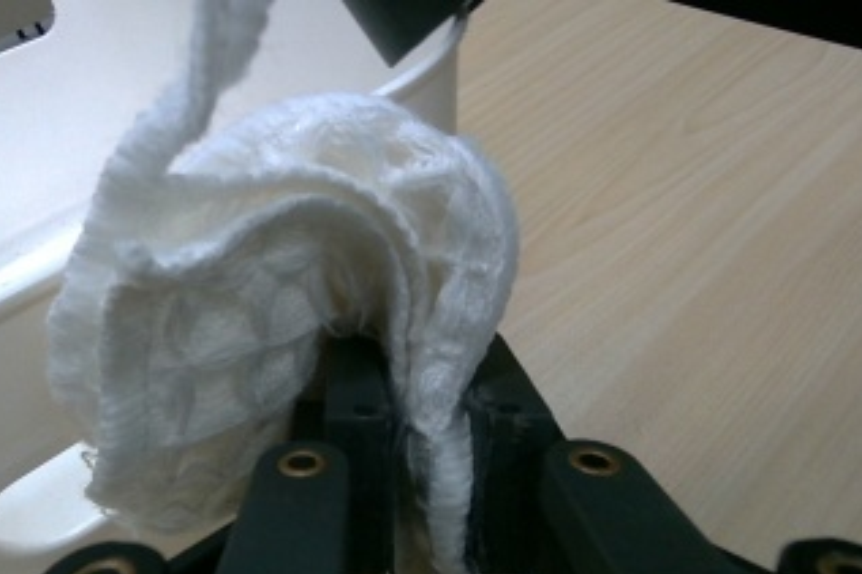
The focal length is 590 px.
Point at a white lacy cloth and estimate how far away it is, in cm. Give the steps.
Pixel: (322, 224)
Edges: (51, 341), (499, 318)
Apparent span = sqrt((499 - 51)^2 + (341 - 318)^2) = 449 px
True span: about 6.5 cm
Distance = focal length * true span / apparent span = 590 * 6.5 / 449 = 8.5 cm
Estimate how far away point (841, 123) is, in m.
0.300
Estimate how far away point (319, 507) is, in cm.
6.3
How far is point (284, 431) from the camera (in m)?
0.095
